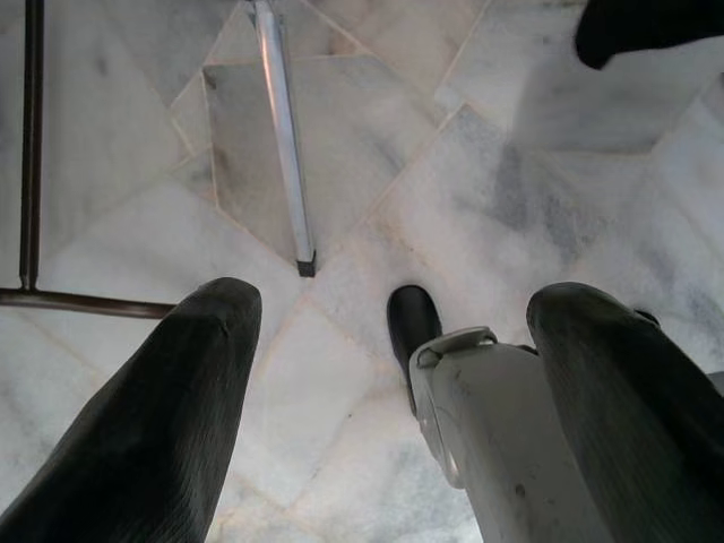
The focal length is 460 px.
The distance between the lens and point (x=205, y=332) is 2.9 inches.
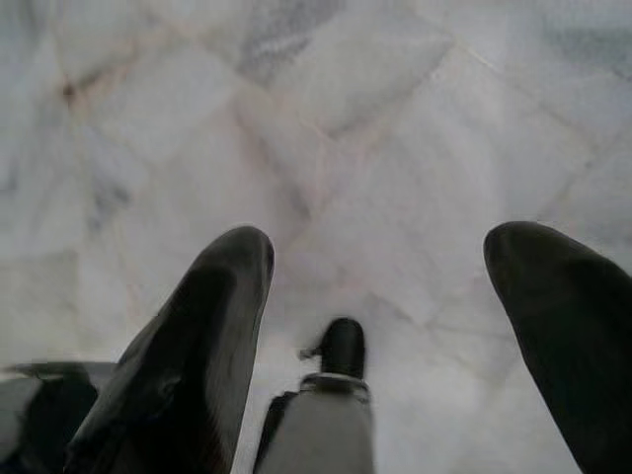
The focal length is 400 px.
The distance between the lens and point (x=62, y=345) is 29.6 inches.
